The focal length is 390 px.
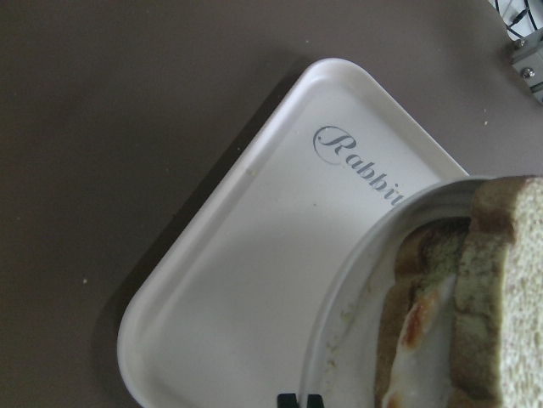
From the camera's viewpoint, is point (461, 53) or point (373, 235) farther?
point (461, 53)

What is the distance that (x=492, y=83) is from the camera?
1.065 ft

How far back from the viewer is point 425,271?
179 mm

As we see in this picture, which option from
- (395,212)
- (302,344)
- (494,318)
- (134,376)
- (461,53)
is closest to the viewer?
(494,318)

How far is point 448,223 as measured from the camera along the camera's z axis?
187 mm

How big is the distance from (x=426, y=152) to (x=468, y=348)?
0.519 feet

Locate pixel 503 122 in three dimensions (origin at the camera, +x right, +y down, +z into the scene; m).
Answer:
(0.189, -0.068, 0.322)

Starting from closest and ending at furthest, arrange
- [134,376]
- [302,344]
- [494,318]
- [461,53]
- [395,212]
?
1. [494,318]
2. [134,376]
3. [395,212]
4. [302,344]
5. [461,53]

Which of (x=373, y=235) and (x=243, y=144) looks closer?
(x=373, y=235)

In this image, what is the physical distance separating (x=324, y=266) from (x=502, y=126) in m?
0.208

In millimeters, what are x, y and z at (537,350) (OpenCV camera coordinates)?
(101, 55, 149)

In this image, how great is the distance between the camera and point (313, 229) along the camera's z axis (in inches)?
9.00

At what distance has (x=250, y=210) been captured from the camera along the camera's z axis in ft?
0.702

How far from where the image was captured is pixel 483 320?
5.75 inches

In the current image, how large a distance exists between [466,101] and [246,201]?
20.5 centimetres

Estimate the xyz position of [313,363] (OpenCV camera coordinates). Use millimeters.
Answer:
(19, 71, 179)

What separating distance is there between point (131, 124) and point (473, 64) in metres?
0.273

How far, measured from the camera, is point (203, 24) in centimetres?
22.3

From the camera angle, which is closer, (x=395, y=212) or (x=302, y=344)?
(x=395, y=212)

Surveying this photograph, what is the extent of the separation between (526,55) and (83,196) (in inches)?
13.66

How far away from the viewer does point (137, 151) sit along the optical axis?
0.641 ft

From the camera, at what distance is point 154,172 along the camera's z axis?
0.647 ft

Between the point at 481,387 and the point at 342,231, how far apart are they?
113mm
